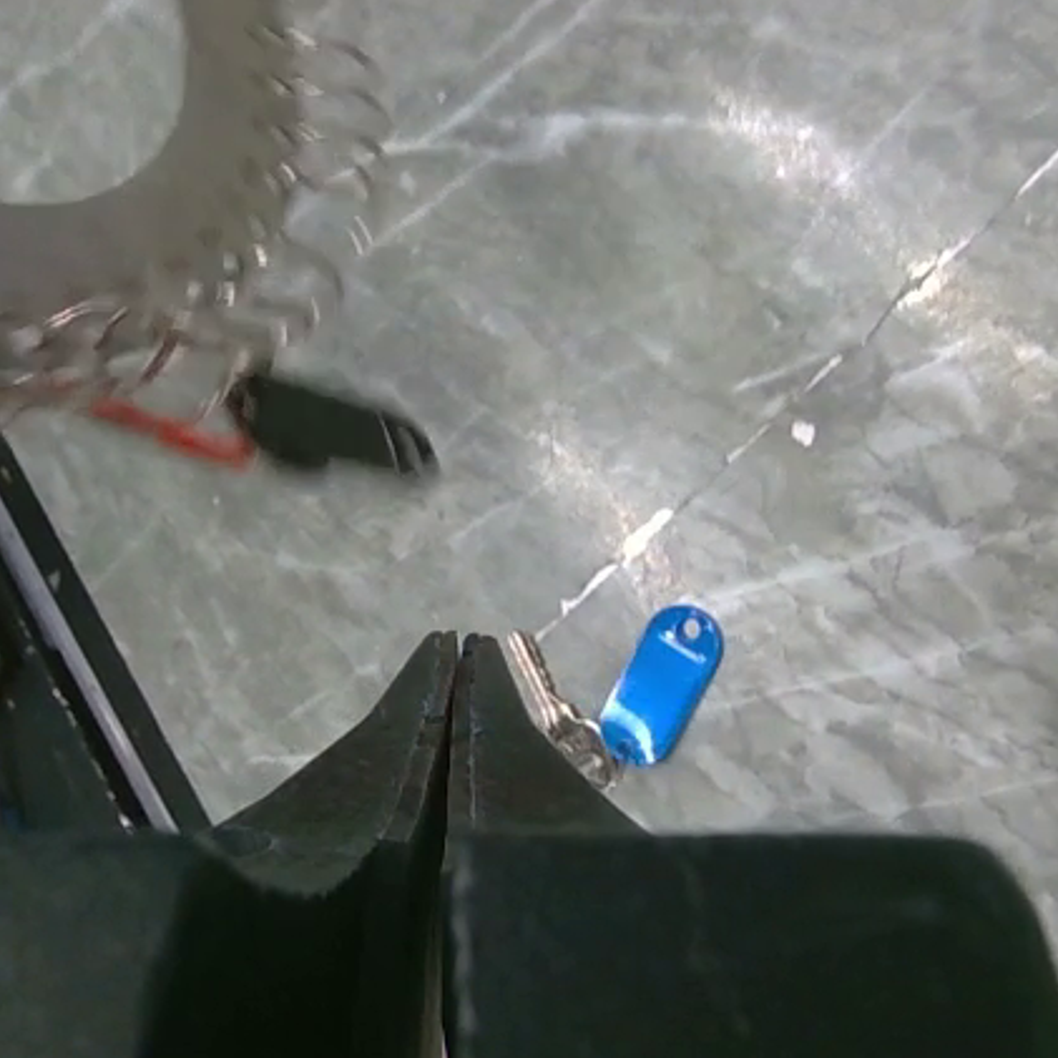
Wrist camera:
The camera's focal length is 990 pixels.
* **true width of the blue-tagged key at (672, 664) (cm):** 2.2
* **the blue-tagged key at (672, 664) depth from viewpoint (cm):** 27.7
